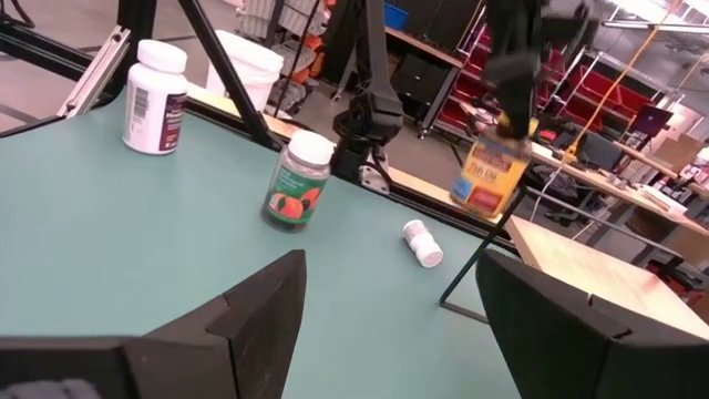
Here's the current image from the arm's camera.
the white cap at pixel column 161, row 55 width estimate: 0.034 m
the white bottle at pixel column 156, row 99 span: 0.135 m
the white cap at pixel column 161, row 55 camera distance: 0.411 m
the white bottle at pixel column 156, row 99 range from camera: 0.423 m
